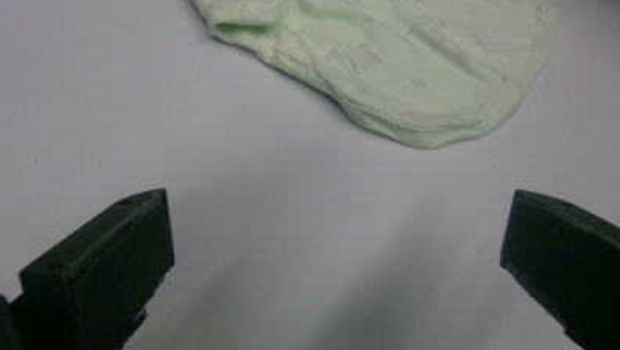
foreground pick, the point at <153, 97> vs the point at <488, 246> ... point at <488, 246>
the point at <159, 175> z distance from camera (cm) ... 13.3
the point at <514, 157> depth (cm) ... 16.2
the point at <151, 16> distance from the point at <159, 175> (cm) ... 10.6
